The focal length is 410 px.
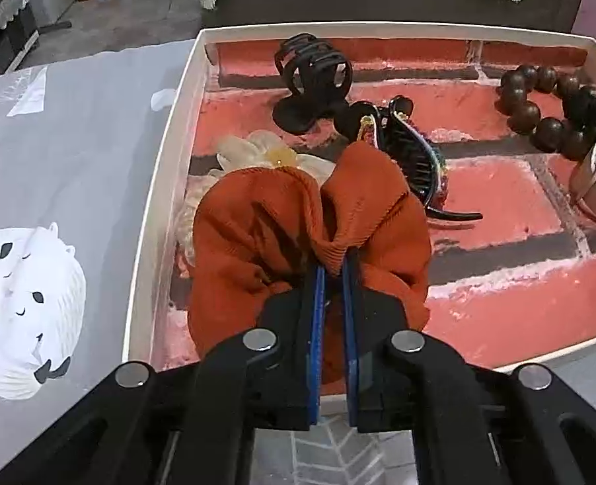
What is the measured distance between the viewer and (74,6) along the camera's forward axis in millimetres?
2182

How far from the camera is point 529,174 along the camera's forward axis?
208 mm

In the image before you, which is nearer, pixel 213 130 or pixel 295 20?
pixel 213 130

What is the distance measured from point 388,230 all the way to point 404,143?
99 mm

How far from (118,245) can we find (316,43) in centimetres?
15.3

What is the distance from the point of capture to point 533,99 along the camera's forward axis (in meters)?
0.249

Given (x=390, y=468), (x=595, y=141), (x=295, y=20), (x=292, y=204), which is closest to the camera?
(x=292, y=204)

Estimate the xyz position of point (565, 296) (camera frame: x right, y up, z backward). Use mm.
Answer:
(124, -32, -163)

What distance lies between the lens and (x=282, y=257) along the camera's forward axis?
11.1 cm

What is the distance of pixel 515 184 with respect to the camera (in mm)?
204

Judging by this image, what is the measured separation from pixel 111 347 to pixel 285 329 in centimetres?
11.1

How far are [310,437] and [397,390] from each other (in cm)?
8.4

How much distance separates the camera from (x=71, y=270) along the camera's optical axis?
0.586ft

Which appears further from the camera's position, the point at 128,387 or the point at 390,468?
the point at 390,468

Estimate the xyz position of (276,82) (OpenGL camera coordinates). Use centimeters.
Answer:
(-1.6, 10.8, -26.3)

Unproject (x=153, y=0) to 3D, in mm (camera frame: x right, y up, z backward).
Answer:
(-946, 1453, -2114)

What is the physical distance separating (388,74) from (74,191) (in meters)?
0.222

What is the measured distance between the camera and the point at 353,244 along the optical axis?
0.345 feet

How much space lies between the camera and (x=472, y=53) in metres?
0.270

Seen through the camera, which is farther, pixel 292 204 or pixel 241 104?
pixel 241 104

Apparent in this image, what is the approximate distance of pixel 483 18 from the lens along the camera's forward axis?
4.507ft

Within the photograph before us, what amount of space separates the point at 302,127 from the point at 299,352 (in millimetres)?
177

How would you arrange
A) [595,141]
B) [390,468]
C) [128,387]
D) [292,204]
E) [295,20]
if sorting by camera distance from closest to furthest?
[128,387]
[292,204]
[390,468]
[595,141]
[295,20]
